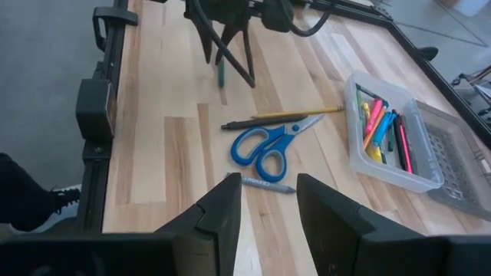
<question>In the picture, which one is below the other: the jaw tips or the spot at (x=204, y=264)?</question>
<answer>The spot at (x=204, y=264).</answer>
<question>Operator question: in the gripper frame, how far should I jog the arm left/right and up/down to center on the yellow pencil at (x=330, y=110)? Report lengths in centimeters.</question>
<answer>right 13.2 and down 4.7</answer>
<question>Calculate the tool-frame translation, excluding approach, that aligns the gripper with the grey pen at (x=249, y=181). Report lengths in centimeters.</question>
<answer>left 0.7 and down 9.3</answer>
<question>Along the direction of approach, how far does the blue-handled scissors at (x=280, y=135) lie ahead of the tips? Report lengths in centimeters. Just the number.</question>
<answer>22.8</answer>
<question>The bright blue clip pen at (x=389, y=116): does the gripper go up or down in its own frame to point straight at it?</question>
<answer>down</answer>
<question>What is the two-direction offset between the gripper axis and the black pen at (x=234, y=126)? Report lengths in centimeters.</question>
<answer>left 2.7 and down 4.4</answer>
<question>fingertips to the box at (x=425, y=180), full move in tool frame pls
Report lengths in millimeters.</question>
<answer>right 236, down 117 and forward 203</answer>
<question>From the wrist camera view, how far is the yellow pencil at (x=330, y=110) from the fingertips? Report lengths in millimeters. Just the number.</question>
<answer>350</answer>
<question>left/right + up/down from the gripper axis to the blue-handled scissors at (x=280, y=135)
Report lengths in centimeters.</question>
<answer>right 3.6 and down 6.0</answer>
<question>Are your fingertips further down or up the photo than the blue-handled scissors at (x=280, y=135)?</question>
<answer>Down.</answer>
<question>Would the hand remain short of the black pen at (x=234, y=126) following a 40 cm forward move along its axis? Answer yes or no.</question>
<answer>No.</answer>
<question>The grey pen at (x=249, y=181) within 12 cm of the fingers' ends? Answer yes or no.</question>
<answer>No.</answer>
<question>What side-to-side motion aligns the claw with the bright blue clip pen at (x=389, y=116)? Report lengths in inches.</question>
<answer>right 9.7</answer>
